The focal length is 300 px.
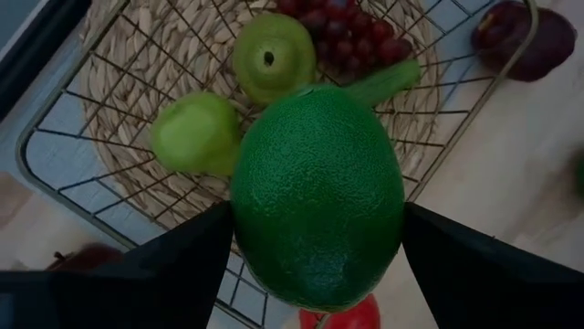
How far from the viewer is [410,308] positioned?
0.342m

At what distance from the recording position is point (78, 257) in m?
0.267

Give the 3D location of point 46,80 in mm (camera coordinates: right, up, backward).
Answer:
(-252, 88, -297)

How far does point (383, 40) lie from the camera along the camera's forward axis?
0.875 ft

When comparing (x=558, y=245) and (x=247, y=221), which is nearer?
(x=247, y=221)

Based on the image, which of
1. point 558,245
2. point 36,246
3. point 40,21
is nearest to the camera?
point 40,21

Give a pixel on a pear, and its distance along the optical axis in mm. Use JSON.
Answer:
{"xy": [272, 55], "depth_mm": 212}

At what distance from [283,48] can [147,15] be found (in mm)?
171

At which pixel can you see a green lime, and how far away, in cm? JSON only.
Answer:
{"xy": [317, 196], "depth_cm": 8.7}

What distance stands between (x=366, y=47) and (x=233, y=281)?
10.87 inches

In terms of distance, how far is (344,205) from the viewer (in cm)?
8.8

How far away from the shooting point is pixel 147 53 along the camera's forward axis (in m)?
0.295

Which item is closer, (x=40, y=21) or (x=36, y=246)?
(x=40, y=21)

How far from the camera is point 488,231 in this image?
1.131ft

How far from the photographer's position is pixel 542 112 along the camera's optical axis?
342mm

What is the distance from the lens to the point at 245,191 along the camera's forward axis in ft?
0.314

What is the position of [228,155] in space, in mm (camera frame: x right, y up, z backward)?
(-58, 10, -262)

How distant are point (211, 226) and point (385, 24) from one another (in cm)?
25.7

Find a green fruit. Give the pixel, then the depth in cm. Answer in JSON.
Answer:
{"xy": [193, 132], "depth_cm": 23.6}

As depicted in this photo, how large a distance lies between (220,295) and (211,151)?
6.86 inches
